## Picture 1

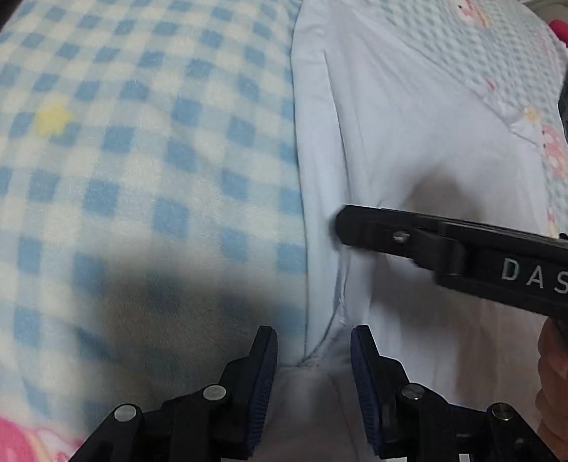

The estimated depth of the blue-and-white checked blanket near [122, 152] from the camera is 5 inches.
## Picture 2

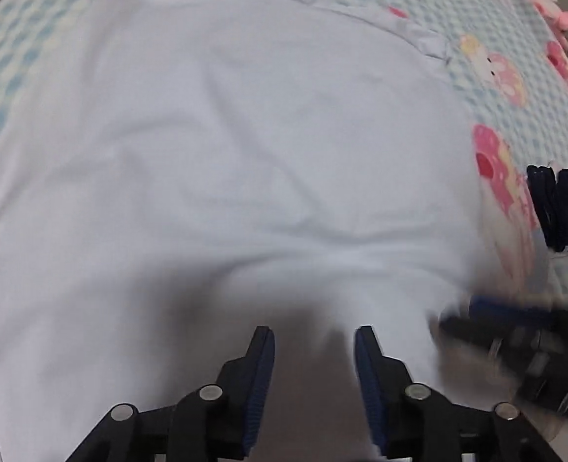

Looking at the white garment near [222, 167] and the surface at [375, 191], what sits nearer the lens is the white garment near [222, 167].
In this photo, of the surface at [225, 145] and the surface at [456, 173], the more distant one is the surface at [456, 173].
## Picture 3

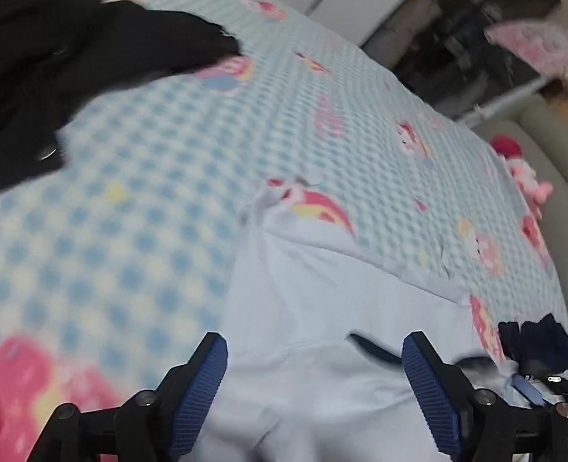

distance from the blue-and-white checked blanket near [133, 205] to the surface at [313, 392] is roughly 7 inches
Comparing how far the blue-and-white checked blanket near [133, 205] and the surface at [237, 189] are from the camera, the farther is the surface at [237, 189].
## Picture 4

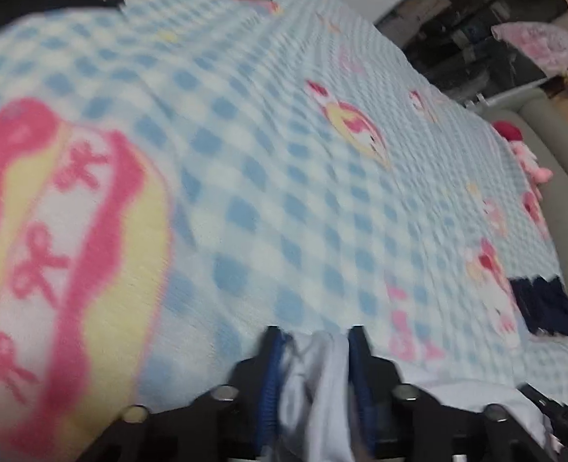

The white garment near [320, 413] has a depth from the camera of 3 inches.
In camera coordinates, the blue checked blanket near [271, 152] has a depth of 7 inches.
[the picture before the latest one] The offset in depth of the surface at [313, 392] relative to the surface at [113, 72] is -3 inches.
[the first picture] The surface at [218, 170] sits 6 inches from the camera.
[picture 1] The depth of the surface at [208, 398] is 3 inches.
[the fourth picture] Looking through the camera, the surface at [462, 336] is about 8 inches away.
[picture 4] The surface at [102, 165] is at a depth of 4 inches.
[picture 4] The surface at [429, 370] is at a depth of 6 inches.
